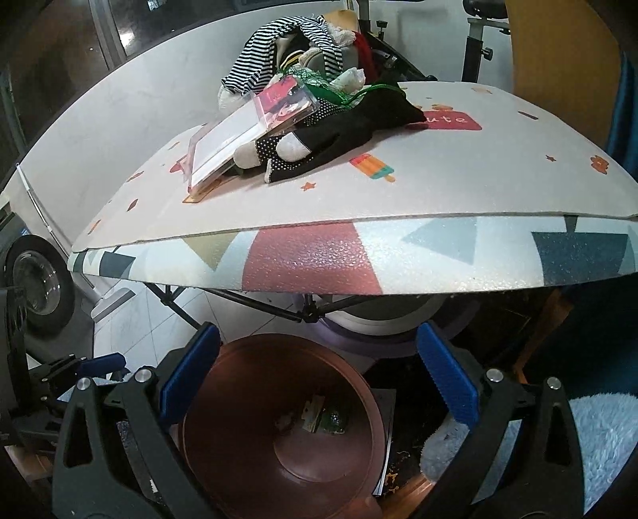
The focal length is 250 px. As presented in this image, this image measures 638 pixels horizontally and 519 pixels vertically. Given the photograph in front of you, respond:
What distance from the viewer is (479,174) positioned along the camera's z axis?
0.15m

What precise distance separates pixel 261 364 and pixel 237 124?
1.000 feet

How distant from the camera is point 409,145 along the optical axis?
7.77 inches

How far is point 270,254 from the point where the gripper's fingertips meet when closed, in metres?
0.06

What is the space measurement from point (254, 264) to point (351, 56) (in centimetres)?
92.1

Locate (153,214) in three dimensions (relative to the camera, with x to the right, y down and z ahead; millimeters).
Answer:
(-207, -51, 254)

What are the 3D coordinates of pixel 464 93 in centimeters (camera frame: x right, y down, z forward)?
(26.6, -29.8, 31.8)

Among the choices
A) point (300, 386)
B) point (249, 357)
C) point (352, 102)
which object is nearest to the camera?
point (352, 102)

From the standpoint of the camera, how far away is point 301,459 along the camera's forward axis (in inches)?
14.07

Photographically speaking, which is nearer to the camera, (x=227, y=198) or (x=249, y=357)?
(x=227, y=198)

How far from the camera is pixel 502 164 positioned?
0.15 meters

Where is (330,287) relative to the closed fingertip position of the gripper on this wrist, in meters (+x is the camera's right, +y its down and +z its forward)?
(0.005, -0.020, 0.003)

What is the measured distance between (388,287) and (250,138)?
178 millimetres

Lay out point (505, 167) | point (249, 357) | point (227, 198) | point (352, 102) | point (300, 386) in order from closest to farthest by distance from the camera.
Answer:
point (505, 167) < point (227, 198) < point (352, 102) < point (249, 357) < point (300, 386)

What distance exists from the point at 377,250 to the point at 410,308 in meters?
0.32

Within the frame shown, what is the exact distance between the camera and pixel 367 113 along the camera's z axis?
0.655 ft

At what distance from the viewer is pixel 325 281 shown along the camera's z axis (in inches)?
5.27

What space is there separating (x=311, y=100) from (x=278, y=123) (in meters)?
0.04

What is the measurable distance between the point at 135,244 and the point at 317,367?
0.27 meters

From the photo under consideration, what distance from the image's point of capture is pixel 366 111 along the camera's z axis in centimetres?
19.9

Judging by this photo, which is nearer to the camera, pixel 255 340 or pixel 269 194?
pixel 269 194

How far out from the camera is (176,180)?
315mm

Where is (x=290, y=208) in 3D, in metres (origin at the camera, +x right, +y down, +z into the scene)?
(-0.020, -0.034, 0.174)

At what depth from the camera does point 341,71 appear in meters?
0.66

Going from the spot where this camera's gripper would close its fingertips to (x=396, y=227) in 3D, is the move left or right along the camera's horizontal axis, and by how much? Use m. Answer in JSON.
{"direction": "right", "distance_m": 0.044}

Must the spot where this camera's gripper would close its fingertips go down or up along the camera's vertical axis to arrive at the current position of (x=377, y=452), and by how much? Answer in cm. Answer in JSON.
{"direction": "down", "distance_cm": 14.6}

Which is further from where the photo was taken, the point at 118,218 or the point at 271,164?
the point at 118,218
